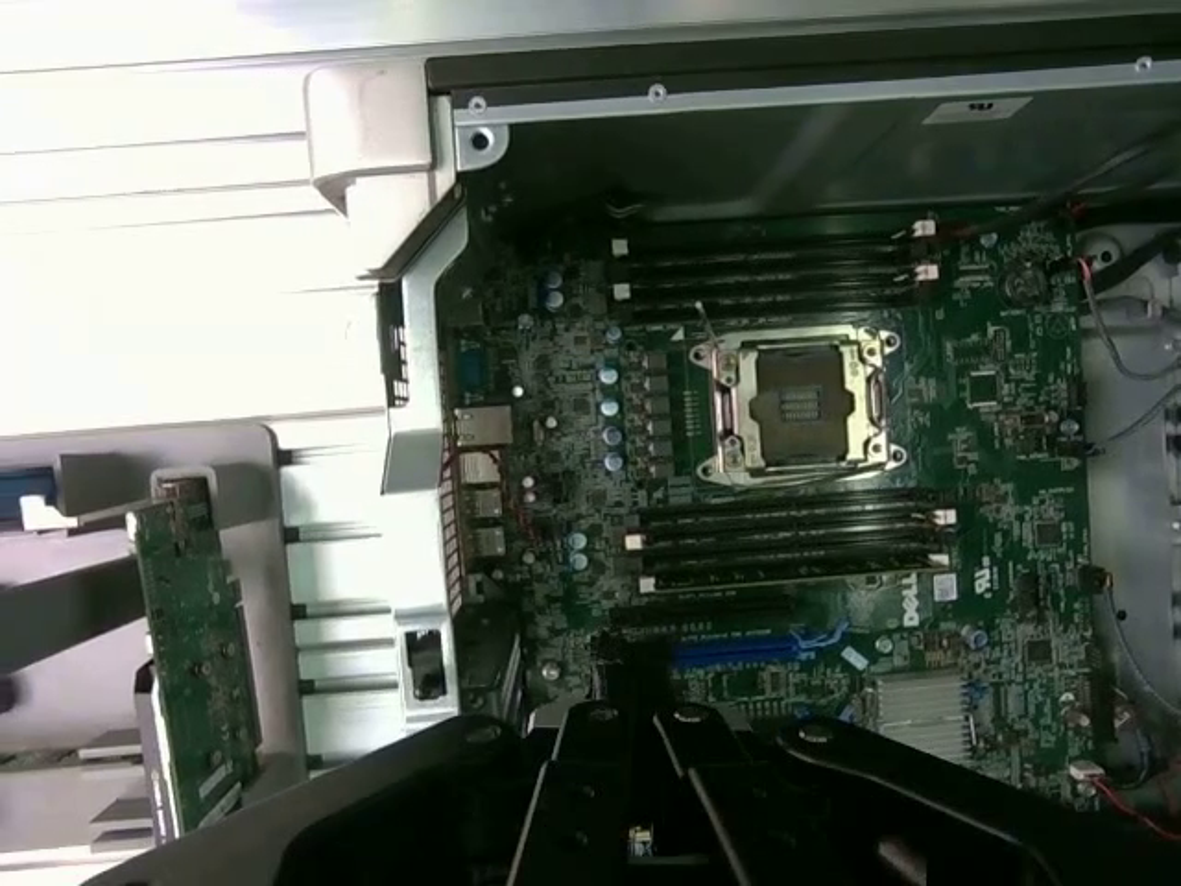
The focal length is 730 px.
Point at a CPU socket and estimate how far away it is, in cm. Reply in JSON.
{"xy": [798, 392], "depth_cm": 34.8}
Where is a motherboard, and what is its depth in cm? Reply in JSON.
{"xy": [777, 453], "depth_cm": 34.9}
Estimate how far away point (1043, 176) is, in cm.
31.7
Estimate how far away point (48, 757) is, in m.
0.35
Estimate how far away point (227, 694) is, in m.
0.33
